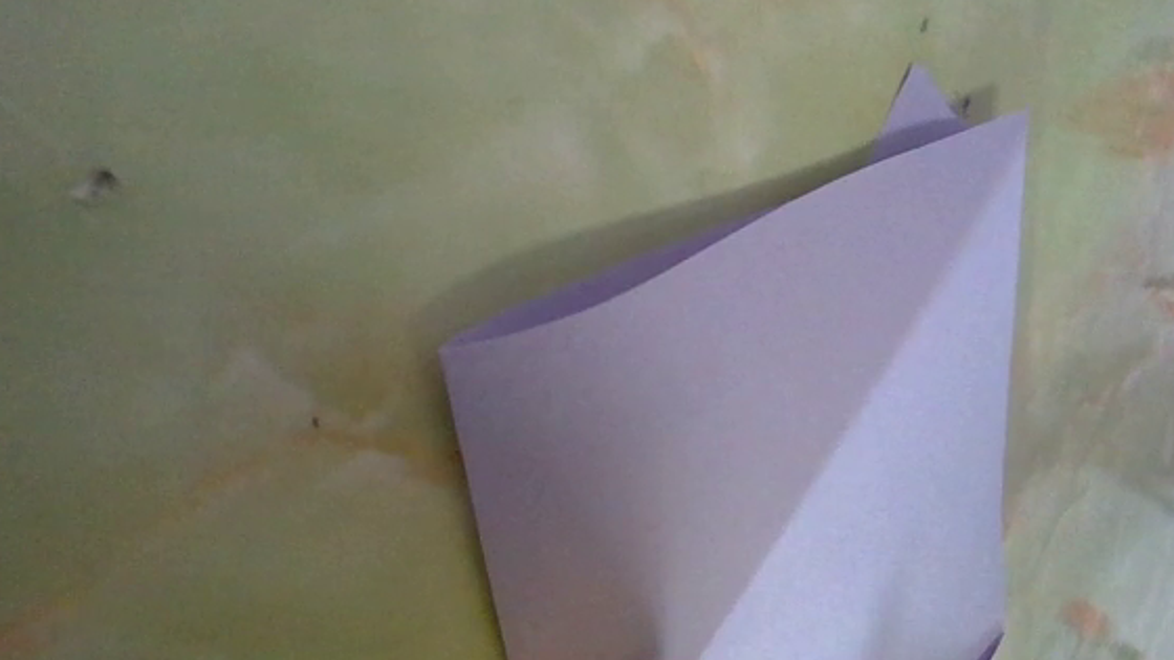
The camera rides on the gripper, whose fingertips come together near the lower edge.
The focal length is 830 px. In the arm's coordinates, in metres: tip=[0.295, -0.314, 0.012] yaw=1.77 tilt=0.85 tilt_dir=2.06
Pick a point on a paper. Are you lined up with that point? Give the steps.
Paper: pixel (732, 443)
Where the gripper would land if lowered straight down: (665, 656)
Gap right in the picture ~ 0.009 m
Gap up in the picture ~ 0.025 m
Picture right, in the arm's axes = (cos(yaw), sin(yaw)) = (cos(1.77), sin(1.77)) = (-0.198, 0.980)
Picture up, in the arm's axes = (-sin(yaw), cos(yaw)) = (-0.980, -0.198)
Move = gap right * picture right + gap up * picture up = 0.009 * (-0.198, 0.980) + 0.025 * (-0.980, -0.198) = (-0.026, 0.004) m
Target = tip + move = (0.295, -0.314) + (-0.026, 0.004) = (0.269, -0.310) m
Distance to move = sqrt((-0.026)**2 + 0.004**2) = 0.026 m
Lined up (within 0.02 m)? 0.026 >= 0.02, so no
